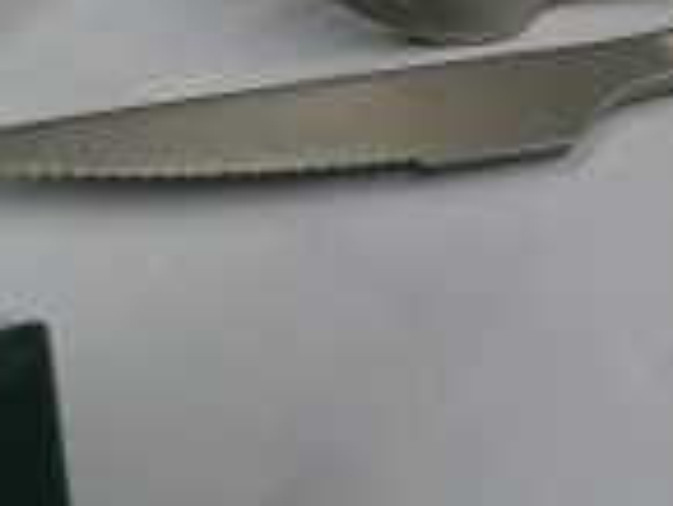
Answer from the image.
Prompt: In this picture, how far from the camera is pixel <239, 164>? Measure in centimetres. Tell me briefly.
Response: It's about 15.3 centimetres away.

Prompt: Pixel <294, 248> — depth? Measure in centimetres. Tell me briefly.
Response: Maybe 14.9 centimetres.

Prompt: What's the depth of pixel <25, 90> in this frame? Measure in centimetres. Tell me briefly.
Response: Estimated at 16.9 centimetres.

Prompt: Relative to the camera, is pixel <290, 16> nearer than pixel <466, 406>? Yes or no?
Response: No

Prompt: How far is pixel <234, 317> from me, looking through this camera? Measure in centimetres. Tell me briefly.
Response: About 14.1 centimetres.

